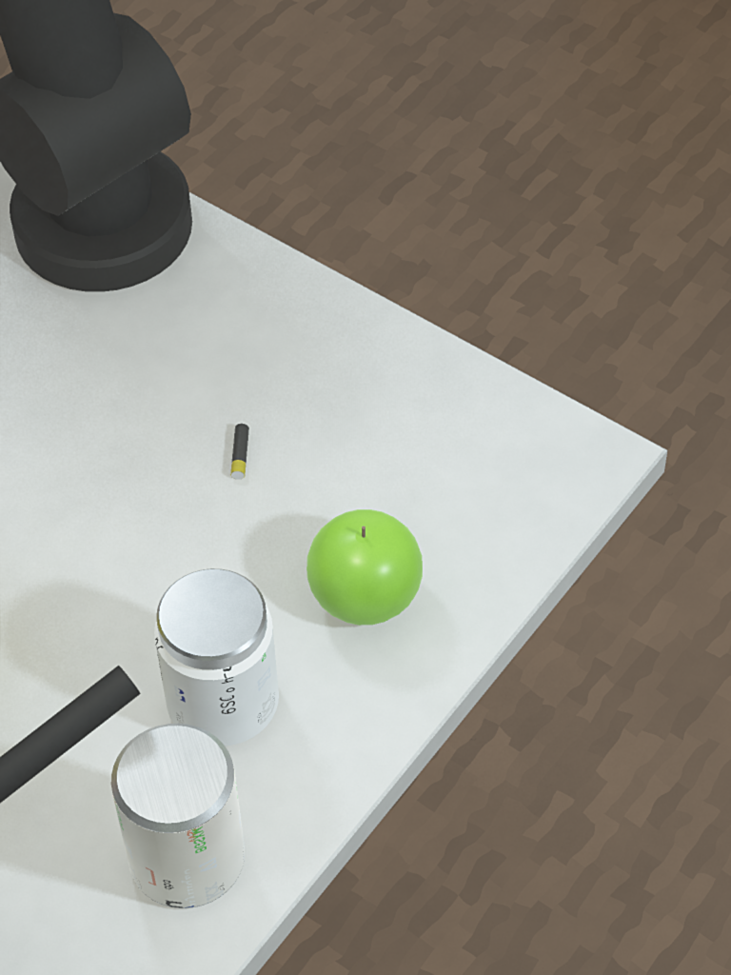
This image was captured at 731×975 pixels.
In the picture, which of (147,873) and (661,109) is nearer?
(147,873)

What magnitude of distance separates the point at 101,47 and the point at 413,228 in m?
1.01

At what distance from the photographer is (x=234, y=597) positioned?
1.37m

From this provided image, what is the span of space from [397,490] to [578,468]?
0.433 ft

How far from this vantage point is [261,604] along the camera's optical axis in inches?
53.63

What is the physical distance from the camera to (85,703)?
50.60 inches

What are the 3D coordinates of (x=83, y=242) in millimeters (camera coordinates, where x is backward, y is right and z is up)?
(-1651, -216, 188)

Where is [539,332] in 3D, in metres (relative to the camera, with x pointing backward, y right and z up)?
(-2.424, 0.195, 0.174)

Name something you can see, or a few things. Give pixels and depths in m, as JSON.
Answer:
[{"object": "can", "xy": [179, 814], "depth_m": 1.273}]

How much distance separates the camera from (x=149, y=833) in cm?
127.7

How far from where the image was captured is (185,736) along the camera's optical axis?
1.30m

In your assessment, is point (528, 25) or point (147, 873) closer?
point (147, 873)

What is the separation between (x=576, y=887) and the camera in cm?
201.7

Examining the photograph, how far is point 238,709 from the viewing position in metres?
1.39

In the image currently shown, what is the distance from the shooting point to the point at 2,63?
2.70m

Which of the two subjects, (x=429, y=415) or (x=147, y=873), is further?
(x=429, y=415)

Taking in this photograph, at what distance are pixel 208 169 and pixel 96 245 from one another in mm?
956

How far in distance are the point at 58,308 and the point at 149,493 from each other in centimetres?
19.6
